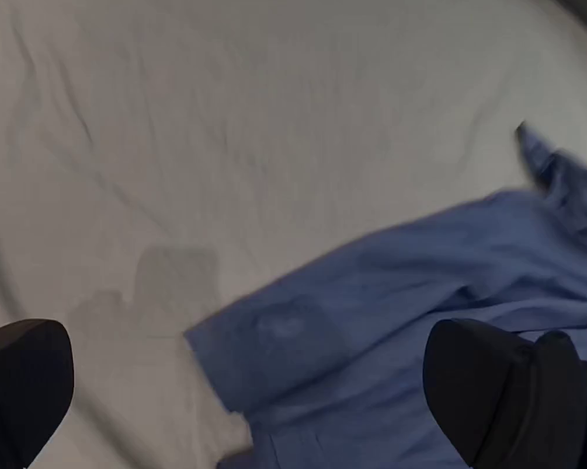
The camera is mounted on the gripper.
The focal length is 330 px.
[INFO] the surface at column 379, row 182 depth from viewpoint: 23 cm.
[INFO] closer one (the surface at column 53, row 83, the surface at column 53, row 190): The surface at column 53, row 190.
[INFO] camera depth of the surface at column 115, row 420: 15 cm.
